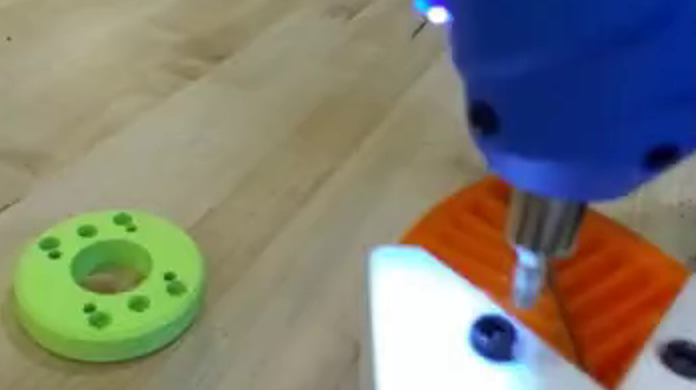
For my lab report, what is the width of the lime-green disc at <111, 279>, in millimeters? Probably around 86mm.
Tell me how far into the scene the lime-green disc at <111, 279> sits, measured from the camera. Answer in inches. About 14.6in.
